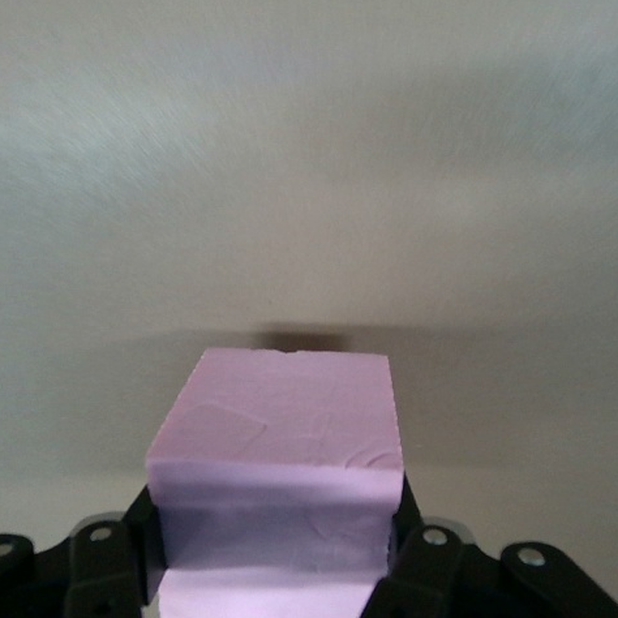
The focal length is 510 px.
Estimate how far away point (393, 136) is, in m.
0.174
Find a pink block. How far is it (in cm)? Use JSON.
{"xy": [275, 471], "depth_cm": 12.6}
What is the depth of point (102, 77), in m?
0.175
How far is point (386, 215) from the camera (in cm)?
18.4
